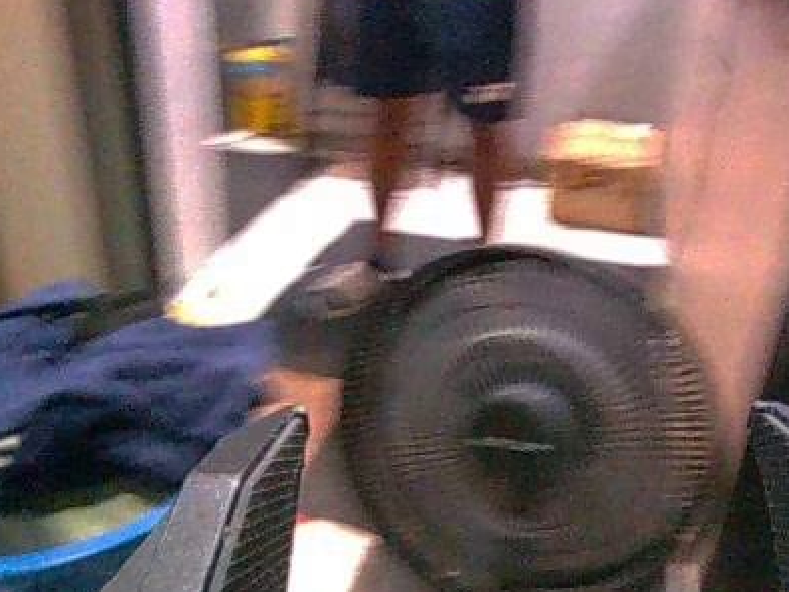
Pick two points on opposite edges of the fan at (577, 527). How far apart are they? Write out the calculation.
True span ≈ 28.7 cm
Edges: (383, 531), (699, 525)
Span in the image = √((699 - 383)² + (531 - 525)²) = 316 px
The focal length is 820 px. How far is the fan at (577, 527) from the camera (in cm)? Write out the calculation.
Depth = focal length × true span / span in the image = 820 × 28.7 / 316 = 74.5 cm
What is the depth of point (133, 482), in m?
0.63
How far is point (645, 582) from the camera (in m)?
0.72
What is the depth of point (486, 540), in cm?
74.8
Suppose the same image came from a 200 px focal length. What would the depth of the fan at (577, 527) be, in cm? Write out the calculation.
Depth = focal length × true span / span in the image = 200 × 28.7 / 316 = 18.2 cm
